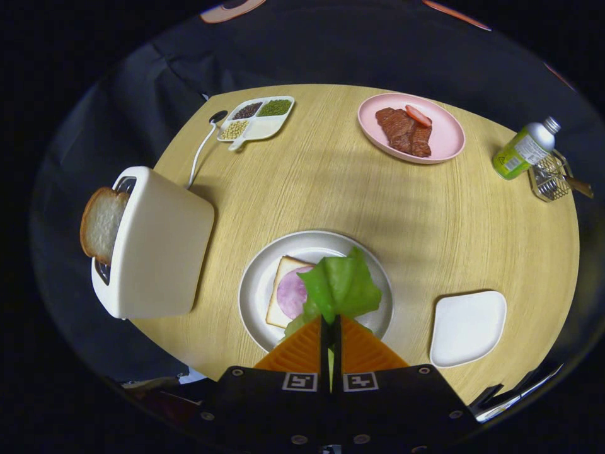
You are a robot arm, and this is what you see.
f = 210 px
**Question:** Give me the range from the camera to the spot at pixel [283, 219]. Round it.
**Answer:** 32 cm

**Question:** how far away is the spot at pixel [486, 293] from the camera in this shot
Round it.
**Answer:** 20 cm

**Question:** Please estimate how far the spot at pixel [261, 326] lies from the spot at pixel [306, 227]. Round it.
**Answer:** 18 cm

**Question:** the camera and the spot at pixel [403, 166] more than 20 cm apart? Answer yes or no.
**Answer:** yes

